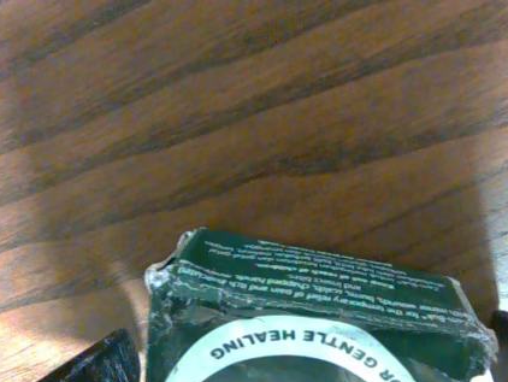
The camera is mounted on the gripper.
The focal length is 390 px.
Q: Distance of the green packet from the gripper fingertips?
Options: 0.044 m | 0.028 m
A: 0.028 m
